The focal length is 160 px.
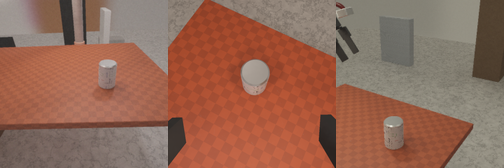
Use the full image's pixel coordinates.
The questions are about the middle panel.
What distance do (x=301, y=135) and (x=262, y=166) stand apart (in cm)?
14.1

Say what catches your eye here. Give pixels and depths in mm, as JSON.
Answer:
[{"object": "can", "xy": [255, 76], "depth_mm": 397}]

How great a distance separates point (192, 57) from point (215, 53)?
7.8 cm

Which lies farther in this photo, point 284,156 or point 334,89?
point 334,89

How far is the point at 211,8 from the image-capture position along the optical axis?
1.921ft

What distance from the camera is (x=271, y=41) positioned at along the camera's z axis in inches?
21.62

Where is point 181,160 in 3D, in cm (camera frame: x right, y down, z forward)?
(-19.4, 20.9, 44.5)

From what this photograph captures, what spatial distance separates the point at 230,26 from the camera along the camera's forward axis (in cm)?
56.5

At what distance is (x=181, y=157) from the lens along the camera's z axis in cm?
44.7

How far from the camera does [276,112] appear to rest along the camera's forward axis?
18.94 inches

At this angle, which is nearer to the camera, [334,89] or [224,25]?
[334,89]

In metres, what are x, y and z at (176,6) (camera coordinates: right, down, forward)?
(-0.683, -0.706, 1.475)

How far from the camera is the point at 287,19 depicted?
4.740 ft

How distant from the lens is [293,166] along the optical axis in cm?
44.0

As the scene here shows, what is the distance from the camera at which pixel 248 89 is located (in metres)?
0.45

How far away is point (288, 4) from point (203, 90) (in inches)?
52.86

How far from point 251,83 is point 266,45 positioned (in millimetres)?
208

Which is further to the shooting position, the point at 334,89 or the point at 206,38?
the point at 206,38
